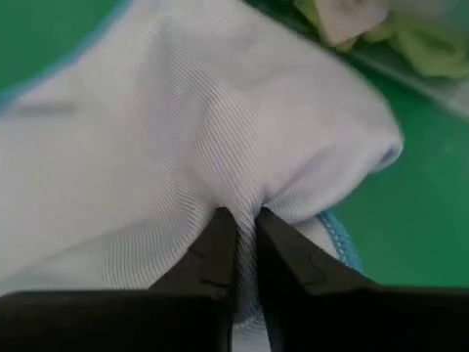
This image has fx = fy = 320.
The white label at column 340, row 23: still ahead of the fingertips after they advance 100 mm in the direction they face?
no
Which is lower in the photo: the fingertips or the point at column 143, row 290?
the point at column 143, row 290
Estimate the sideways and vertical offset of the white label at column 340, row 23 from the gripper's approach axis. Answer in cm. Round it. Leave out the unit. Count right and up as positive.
+6, +7
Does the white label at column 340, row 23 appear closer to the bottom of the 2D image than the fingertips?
no
